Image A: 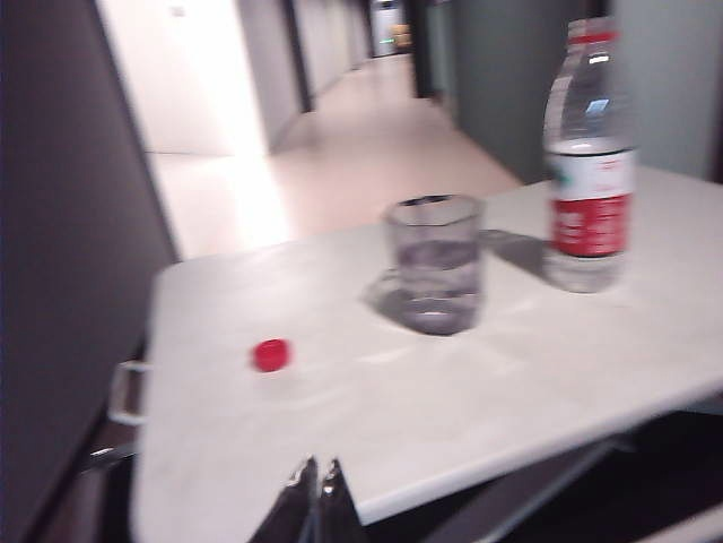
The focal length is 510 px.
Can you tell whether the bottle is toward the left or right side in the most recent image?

right

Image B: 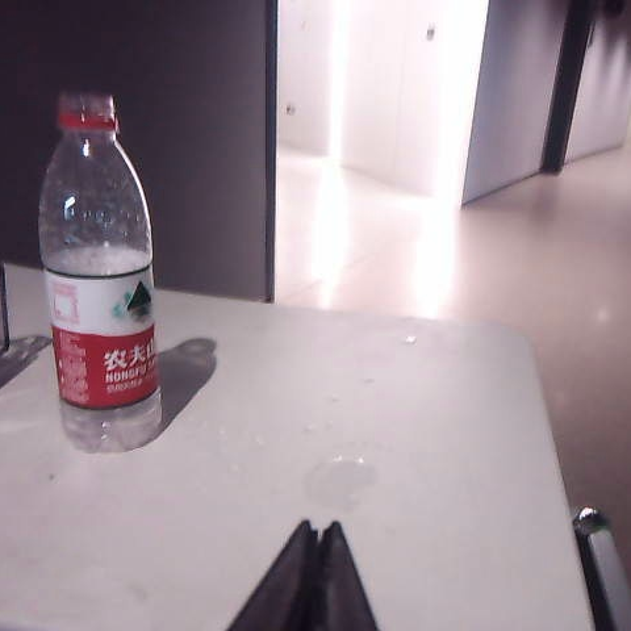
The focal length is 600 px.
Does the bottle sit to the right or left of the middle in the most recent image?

left

